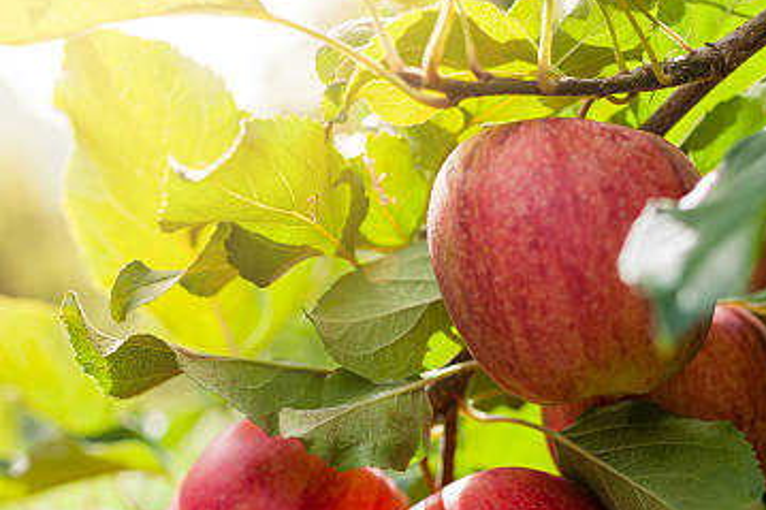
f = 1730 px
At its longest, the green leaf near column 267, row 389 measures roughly 98 mm.
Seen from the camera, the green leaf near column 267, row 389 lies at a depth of 471 mm.
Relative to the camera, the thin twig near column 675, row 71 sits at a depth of 445 mm.
